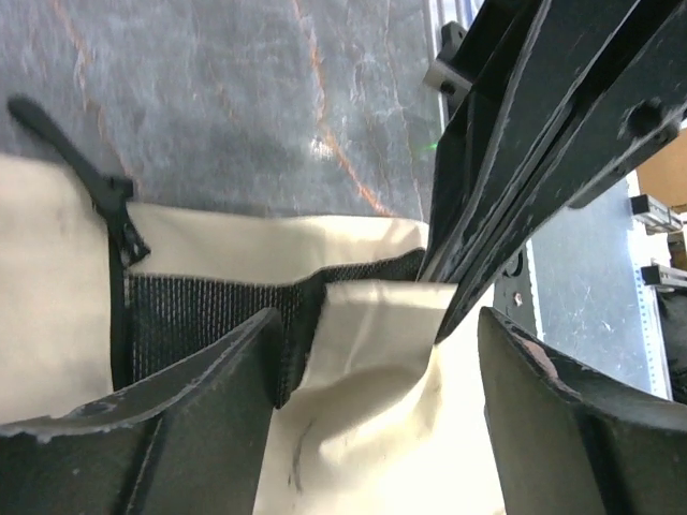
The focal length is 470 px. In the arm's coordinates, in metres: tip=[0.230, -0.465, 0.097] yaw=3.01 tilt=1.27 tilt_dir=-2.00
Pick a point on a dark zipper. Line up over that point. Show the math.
Dark zipper: pixel (110, 192)
Where the gripper would land: (378, 316)
Gap right in the image ≈ -0.066 m
Gap up in the image ≈ 0.046 m
Image right, in the arm's axes = (cos(yaw), sin(yaw)) = (cos(3.01), sin(3.01)) = (-0.991, 0.131)
Image up, in the arm's axes = (-sin(yaw), cos(yaw)) = (-0.131, -0.991)
Move = gap right × image right + gap up × image up = -0.066 × (-0.991, 0.131) + 0.046 × (-0.131, -0.991) = (0.059, -0.054) m
New position = tip + move = (0.230, -0.465) + (0.059, -0.054) = (0.289, -0.519) m
Distance to move = √(0.059² + (-0.054)²) = 0.080 m
Already lined up (within 0.02 m)? 0.080 ≥ 0.02, so no
